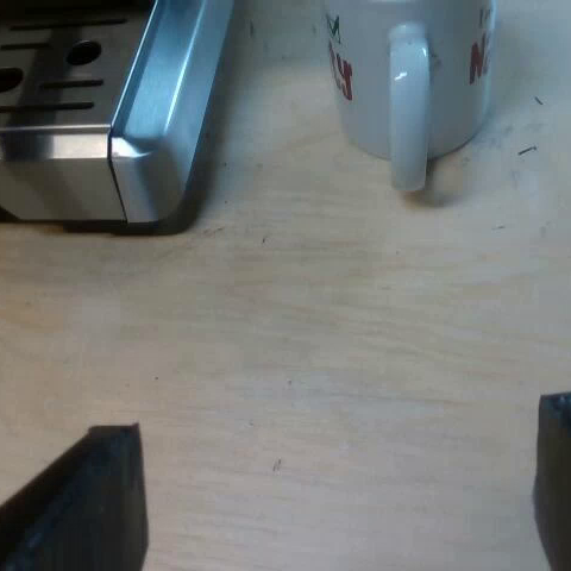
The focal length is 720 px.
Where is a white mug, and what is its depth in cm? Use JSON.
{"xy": [412, 77], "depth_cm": 30.2}
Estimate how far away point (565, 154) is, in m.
0.37
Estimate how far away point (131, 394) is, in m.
0.32
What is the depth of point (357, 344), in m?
0.32
